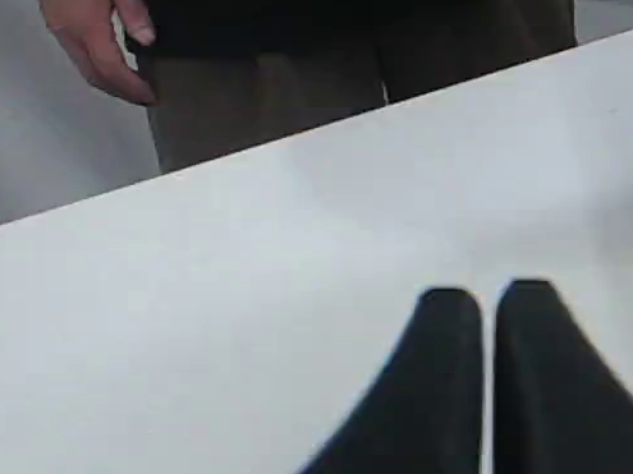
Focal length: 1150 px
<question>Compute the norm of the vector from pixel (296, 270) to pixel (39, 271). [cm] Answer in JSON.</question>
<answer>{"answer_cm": 18.9}</answer>
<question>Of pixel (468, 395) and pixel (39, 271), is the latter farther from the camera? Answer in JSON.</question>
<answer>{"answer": true}</answer>
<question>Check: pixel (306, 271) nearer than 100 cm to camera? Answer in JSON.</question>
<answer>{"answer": true}</answer>
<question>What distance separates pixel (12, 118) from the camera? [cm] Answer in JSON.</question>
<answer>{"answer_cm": 136.5}</answer>
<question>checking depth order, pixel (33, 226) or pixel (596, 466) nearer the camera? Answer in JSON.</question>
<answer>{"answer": "pixel (596, 466)"}</answer>
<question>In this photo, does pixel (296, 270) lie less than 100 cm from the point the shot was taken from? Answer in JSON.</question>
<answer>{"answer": true}</answer>
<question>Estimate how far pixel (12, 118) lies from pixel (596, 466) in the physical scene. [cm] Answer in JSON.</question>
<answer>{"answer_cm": 134.2}</answer>
